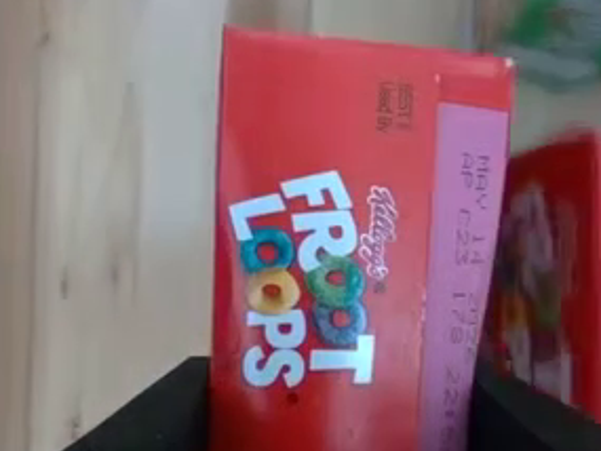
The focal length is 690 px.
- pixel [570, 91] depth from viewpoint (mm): 261
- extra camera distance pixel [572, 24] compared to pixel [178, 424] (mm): 127
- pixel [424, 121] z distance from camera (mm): 93
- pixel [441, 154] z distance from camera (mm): 93
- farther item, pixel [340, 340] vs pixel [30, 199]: pixel [30, 199]
